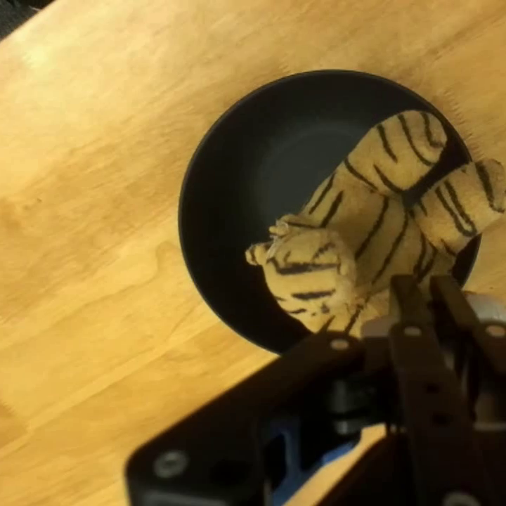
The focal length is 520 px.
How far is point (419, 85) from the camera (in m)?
0.328
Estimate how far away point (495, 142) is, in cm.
34.1
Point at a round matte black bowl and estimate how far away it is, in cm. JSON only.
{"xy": [284, 135], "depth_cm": 32.7}
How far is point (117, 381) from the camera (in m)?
0.404
